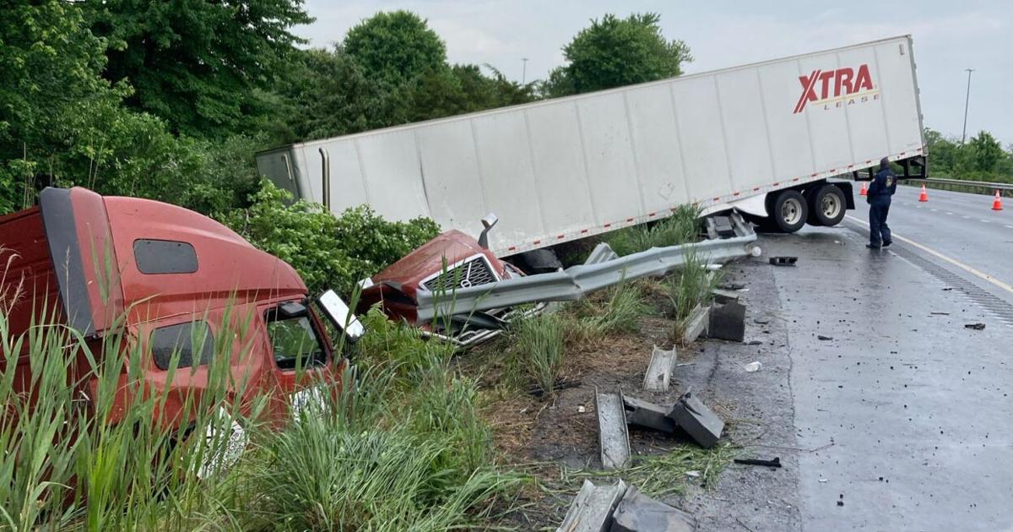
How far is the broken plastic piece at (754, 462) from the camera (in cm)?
528.1
